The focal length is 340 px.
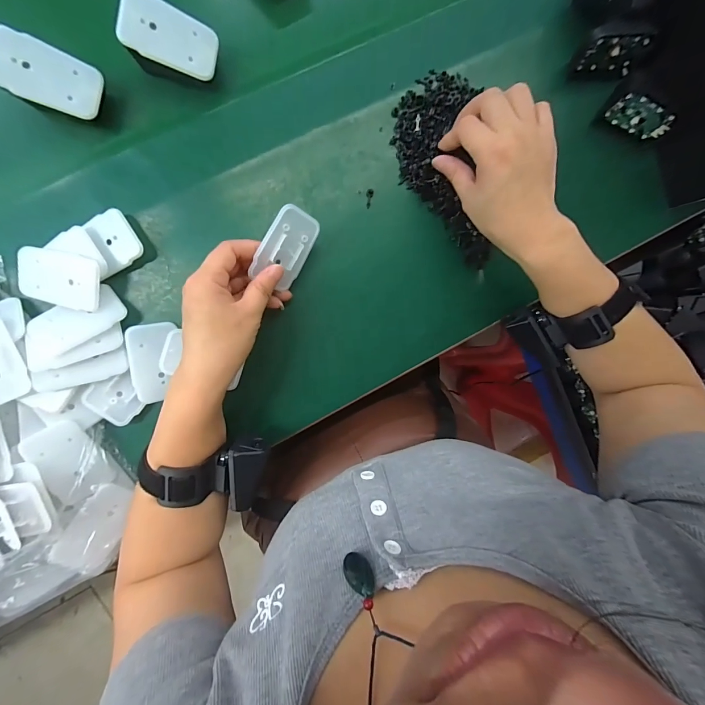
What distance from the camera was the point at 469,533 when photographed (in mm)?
211

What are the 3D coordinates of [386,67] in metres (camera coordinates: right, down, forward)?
(0.032, -0.273, 0.324)

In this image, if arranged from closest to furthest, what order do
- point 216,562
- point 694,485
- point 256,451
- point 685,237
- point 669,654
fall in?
point 669,654, point 694,485, point 256,451, point 216,562, point 685,237

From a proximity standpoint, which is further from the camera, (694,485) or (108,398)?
(108,398)

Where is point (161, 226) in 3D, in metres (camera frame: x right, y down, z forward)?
(-0.175, -0.115, 0.310)

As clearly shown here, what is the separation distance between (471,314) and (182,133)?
1.074 feet

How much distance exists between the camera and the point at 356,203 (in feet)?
1.085

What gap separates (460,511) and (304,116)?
1.163ft

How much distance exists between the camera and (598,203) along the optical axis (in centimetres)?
41.2

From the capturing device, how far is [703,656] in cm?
13.8

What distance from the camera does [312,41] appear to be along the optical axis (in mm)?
319

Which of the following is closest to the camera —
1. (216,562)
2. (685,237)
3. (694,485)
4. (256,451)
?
(694,485)

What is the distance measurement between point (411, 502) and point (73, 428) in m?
0.291

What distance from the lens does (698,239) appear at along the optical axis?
54.8 cm

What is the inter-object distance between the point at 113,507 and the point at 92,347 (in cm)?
14.5

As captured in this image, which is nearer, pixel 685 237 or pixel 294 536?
pixel 294 536

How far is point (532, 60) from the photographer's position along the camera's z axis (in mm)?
339

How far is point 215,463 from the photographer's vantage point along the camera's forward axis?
0.930 feet

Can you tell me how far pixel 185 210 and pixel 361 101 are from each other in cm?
19.5

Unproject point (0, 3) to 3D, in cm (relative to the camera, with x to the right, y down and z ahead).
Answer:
(-42.9, -42.5, 41.3)

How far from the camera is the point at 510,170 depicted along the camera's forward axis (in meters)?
0.254

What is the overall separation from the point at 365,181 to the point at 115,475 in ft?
1.185
